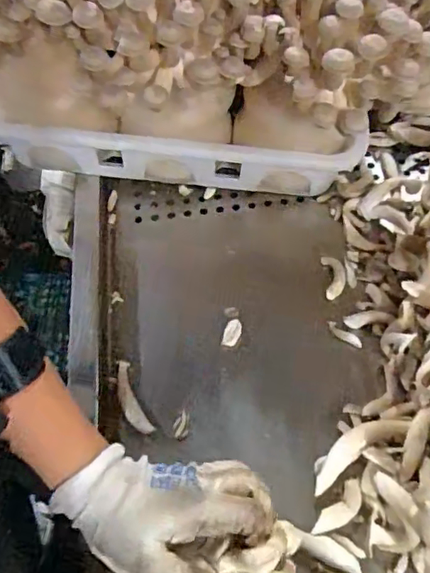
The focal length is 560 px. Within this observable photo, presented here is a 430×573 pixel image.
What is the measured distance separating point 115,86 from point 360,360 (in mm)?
363

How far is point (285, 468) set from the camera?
1.745ft

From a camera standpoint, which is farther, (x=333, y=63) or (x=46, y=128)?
(x=46, y=128)

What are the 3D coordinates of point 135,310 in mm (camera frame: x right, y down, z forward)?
(-89, 25, 631)

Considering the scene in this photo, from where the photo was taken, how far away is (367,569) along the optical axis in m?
0.484

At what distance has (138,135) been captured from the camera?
1.987ft

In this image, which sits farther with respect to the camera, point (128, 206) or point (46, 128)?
point (128, 206)

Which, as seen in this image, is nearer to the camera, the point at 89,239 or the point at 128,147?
the point at 128,147

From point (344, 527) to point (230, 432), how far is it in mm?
127

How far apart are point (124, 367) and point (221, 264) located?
0.170 meters

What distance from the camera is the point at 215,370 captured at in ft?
1.959

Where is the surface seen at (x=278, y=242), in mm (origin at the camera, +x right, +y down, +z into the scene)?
(77, -55, 674)

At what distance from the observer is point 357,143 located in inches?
23.09

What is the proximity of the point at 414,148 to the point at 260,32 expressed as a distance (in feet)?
1.118

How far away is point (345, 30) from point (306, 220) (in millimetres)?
269

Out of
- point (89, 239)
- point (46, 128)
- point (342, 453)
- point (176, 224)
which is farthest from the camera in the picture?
point (89, 239)

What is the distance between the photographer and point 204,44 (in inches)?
18.64

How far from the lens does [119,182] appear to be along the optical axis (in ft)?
2.307

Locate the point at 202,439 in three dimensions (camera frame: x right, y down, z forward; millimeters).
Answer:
(-12, 143, 554)

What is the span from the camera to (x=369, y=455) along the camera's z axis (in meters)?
0.509

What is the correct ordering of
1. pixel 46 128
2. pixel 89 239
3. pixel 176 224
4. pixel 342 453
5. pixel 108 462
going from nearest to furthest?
pixel 108 462 → pixel 342 453 → pixel 46 128 → pixel 176 224 → pixel 89 239

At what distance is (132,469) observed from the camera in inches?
16.77

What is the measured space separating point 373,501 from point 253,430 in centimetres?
12.0
